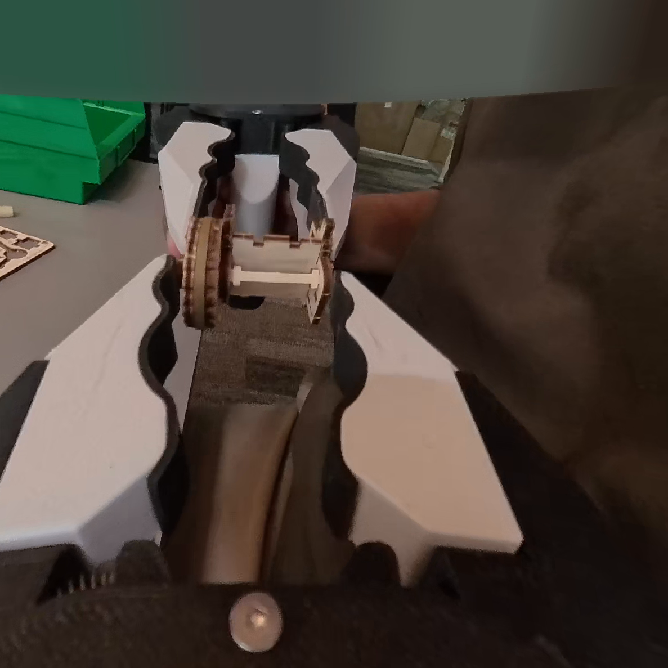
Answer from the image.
**What's the depth to point (423, 479)? (Unit: centimetres) Leave out the unit.**
7.5

**quick q: point (219, 639) under 9 cm from the cam? Reply YES or NO.**
YES.

**Where along the depth axis is point (256, 142), counting from the camera? (Unit: centimetres) Leave out the unit.**
22.3

**What's the camera's distance to point (234, 397)? (Unit: centimetres) Leave out the unit.**
127.4

